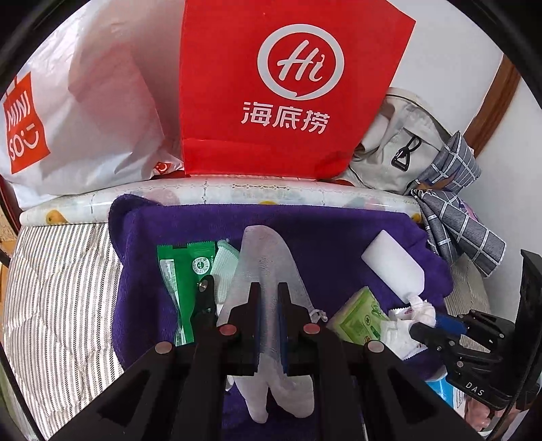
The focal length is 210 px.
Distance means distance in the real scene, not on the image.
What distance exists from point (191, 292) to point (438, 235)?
0.339 metres

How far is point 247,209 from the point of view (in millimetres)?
189

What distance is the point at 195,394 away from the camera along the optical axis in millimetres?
45

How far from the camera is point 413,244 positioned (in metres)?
0.223

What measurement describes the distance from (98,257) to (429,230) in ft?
1.450

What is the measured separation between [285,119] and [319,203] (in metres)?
0.097

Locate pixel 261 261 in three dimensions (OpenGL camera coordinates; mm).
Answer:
(-4, -16, -127)

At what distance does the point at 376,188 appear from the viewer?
306 millimetres

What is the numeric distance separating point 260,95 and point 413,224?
0.252 meters

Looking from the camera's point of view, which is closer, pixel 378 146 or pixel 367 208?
pixel 367 208

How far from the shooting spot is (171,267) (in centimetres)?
16.5

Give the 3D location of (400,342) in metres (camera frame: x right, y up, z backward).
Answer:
(0.122, -0.098, -0.145)

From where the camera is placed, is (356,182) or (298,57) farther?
(356,182)

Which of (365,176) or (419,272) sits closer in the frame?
(419,272)

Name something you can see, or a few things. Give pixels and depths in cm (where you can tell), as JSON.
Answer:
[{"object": "white mesh pouch", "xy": [267, 257]}, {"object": "red paper bag", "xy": [288, 88], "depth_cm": 16.6}, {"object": "white Miniso bag", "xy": [68, 112]}, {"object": "purple towel", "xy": [305, 231], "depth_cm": 21.2}, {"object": "green packet", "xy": [179, 271], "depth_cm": 16.5}]

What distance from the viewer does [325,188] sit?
22.5 cm

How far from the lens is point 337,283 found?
19.9 centimetres

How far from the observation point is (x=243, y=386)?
98 millimetres
